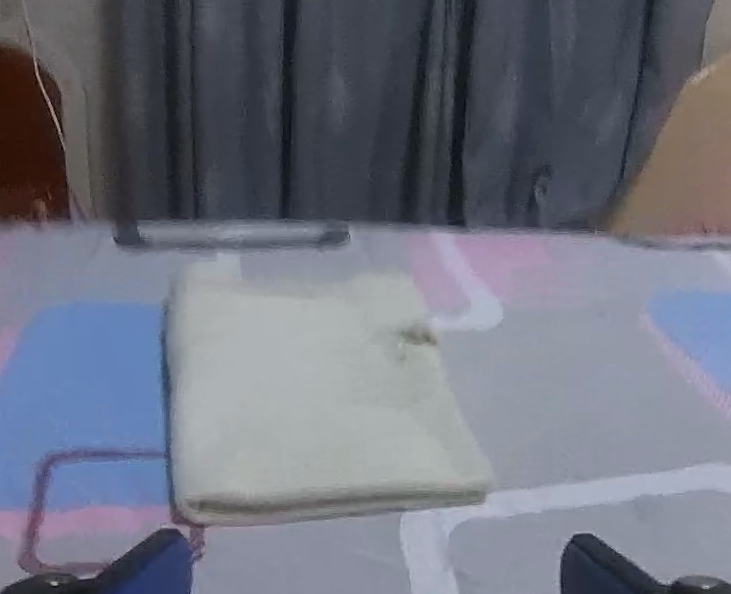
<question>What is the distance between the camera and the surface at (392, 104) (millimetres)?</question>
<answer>Around 1609 millimetres.</answer>
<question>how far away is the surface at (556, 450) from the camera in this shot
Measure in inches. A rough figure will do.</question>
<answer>The depth is 19 inches.</answer>
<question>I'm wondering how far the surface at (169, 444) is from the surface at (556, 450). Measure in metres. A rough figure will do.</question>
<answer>Estimated: 0.25 metres.</answer>
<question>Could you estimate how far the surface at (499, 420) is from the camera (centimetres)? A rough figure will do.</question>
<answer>Maybe 50 centimetres.</answer>
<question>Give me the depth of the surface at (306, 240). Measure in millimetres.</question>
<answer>Looks like 780 millimetres.</answer>
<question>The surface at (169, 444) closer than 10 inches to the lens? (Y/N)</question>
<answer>N</answer>
